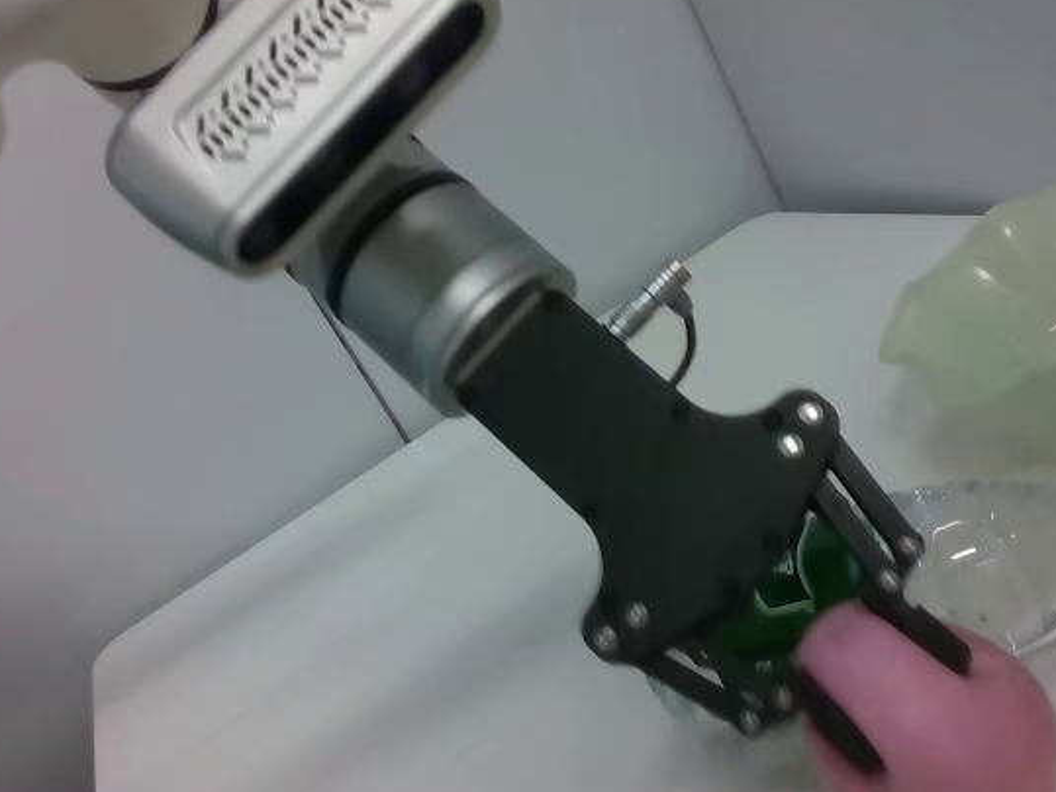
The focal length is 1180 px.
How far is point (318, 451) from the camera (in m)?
0.878
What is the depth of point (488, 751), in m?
0.489
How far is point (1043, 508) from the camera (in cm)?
37.1
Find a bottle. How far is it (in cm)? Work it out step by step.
Position in the image: (1025, 559)
Edge pixels: (1042, 482), (1055, 638)
Size in pixels = sqrt((1055 - 1042)^2 + (638 - 482)^2) = 157 px
Real size ≈ 4.9 cm
Distance from the camera = focal length * real size / size in pixels = 1180 * 4.9 / 157 = 36.8 cm
